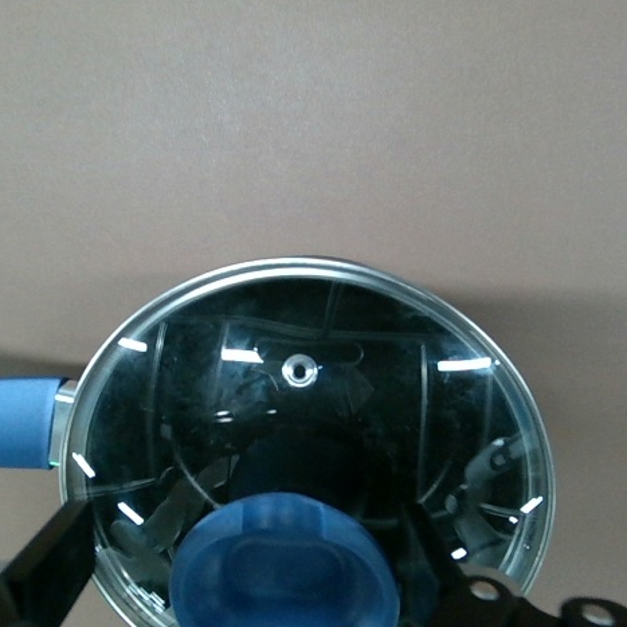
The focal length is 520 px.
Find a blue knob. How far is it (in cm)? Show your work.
Pixel: (285, 571)
Opposite edges: (173, 562), (387, 562)
Apparent size = 387 - 173 = 214 px
Physical size ≈ 5.6 cm
Distance from the camera = focal length · physical size / apparent size = 520 · 5.6 / 214 = 13.6 cm
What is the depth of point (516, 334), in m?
0.248
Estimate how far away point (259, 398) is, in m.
0.176
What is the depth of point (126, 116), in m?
0.243
